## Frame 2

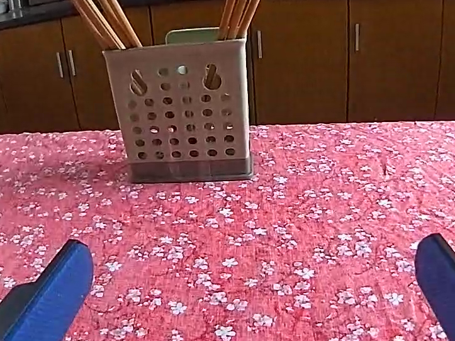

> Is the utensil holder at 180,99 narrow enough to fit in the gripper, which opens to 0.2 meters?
yes
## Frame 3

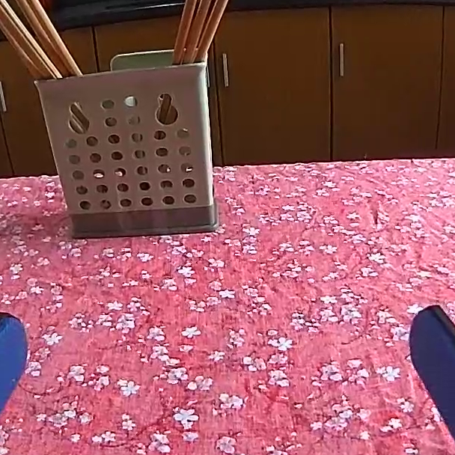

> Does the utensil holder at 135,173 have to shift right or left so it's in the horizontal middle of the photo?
right
